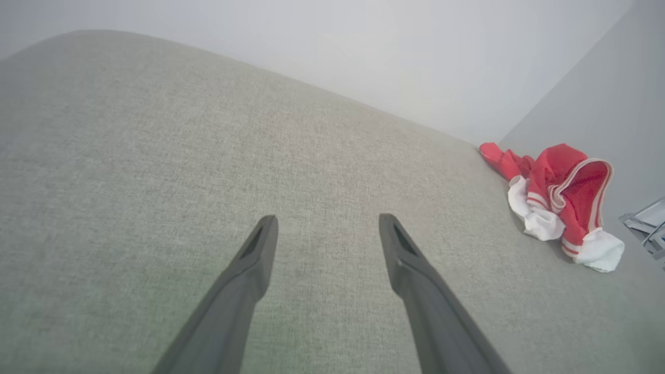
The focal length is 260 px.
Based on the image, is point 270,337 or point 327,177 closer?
point 270,337

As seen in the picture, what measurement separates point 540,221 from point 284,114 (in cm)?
33.6

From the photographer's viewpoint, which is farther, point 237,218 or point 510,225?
point 510,225

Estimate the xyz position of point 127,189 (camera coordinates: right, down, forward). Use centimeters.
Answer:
(-14.2, 0.7, 17.4)

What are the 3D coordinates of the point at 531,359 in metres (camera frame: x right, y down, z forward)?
(0.161, 0.145, 0.195)

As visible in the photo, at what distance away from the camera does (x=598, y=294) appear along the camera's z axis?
0.275 meters

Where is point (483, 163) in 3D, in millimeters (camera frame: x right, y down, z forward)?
(233, -25, 389)

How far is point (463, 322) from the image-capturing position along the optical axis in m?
0.062

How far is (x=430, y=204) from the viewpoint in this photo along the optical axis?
265 millimetres

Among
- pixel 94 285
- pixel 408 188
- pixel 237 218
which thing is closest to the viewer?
pixel 94 285

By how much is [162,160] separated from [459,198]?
29.8 cm

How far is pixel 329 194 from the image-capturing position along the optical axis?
228 mm

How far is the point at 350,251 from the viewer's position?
19.6 cm

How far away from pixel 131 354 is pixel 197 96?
232 millimetres

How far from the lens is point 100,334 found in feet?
0.403

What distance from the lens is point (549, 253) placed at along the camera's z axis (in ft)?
0.944

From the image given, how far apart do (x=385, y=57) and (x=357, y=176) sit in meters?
0.373

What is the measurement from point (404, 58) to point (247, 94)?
0.369 meters

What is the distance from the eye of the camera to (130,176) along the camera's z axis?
0.181 metres

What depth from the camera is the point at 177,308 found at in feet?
0.463

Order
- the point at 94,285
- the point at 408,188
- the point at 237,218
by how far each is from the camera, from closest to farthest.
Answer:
the point at 94,285
the point at 237,218
the point at 408,188

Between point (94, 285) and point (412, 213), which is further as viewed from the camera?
point (412, 213)

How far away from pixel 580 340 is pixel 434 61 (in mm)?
510
